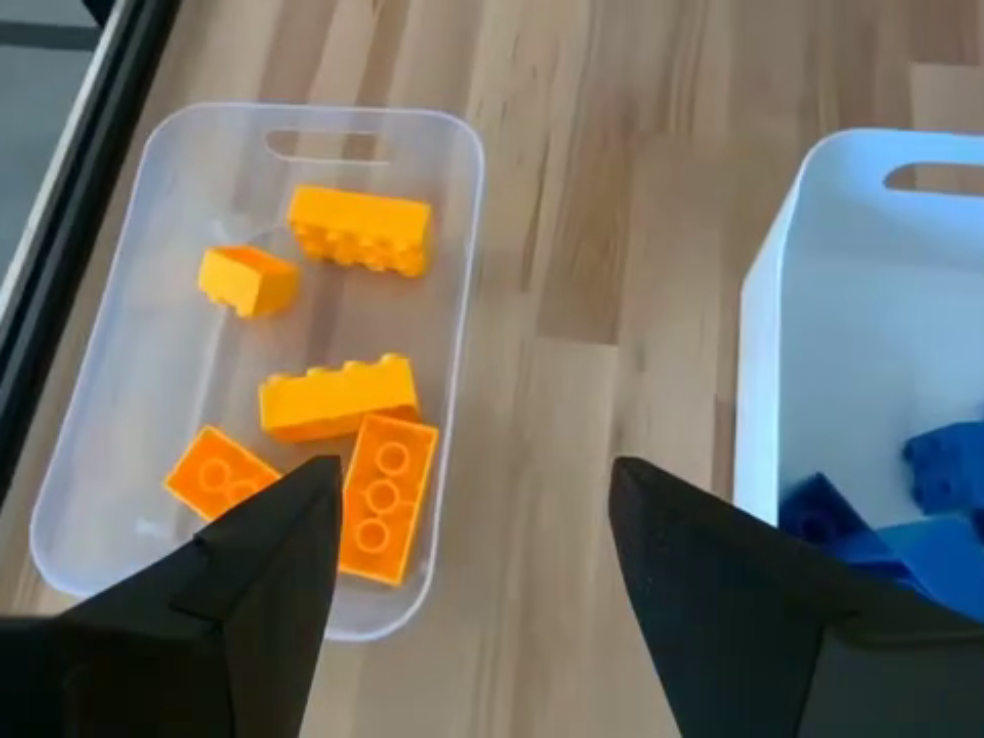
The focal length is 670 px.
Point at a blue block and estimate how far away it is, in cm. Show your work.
Position in the image: (966, 462)
Edge pixels: (955, 426), (983, 537)
Size in pixels = √((983 − 955)² + (537 − 426)²) = 114 px
Physical size ≈ 4.4 cm
Depth = focal length × physical size / size in pixels = 670 × 4.4 / 114 = 25.9 cm
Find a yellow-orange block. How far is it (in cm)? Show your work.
Position in the image: (351, 226)
Edge pixels: (288, 219), (426, 240)
Size in pixels = √((426 − 288)² + (240 − 219)²) = 140 px
Physical size ≈ 6.6 cm
Depth = focal length × physical size / size in pixels = 670 × 6.6 / 140 = 31.6 cm
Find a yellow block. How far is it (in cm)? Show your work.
Position in the image: (314, 406)
Edge pixels: (261, 414), (412, 386)
Size in pixels = √((412 − 261)² + (414 − 386)²) = 154 px
Physical size ≈ 6.4 cm
Depth = focal length × physical size / size in pixels = 670 × 6.4 / 154 = 27.8 cm
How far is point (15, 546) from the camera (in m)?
0.31
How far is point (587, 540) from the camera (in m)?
0.28
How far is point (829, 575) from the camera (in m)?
0.07
